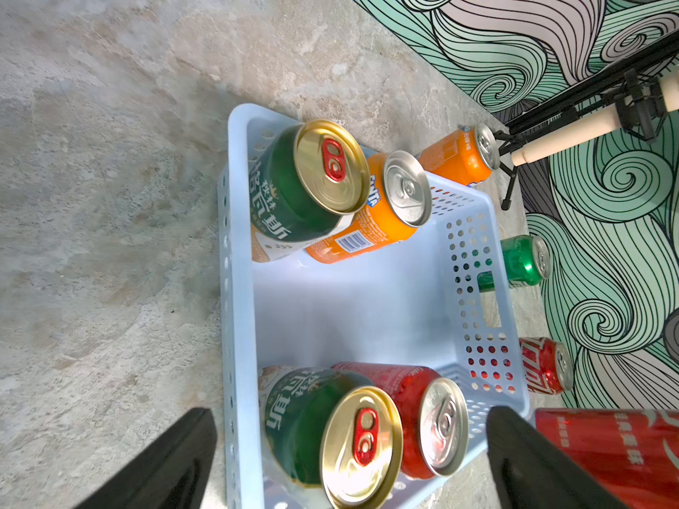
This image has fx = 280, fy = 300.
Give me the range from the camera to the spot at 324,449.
13 cm.
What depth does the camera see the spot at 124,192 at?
20 cm.
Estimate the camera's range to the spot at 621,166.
61 cm.
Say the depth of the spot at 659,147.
57 cm.
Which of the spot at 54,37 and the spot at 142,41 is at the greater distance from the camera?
The spot at 142,41.
